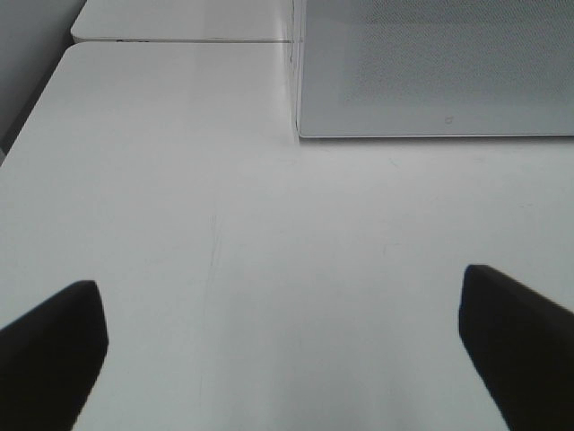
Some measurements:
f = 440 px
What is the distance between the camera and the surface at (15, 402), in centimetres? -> 8.3 cm
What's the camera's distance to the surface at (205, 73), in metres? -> 0.636 m
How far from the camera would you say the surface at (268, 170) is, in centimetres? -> 50.3 cm
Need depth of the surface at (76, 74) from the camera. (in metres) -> 0.632 m
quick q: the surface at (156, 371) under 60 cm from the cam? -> yep
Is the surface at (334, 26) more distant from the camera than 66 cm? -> nope
